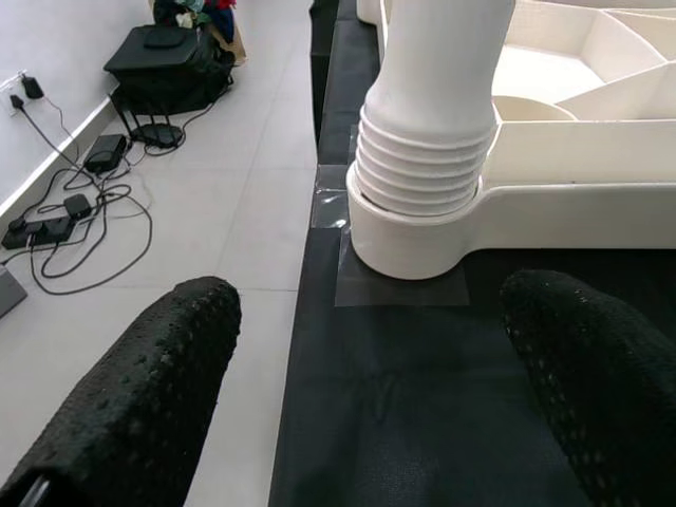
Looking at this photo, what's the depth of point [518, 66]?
about 36.6 cm

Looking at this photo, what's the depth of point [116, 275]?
about 116.9 cm

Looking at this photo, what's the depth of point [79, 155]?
about 154.4 cm

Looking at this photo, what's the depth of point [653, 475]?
about 6.8 cm

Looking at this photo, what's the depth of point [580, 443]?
about 7.2 cm

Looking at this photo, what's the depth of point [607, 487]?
about 6.6 cm

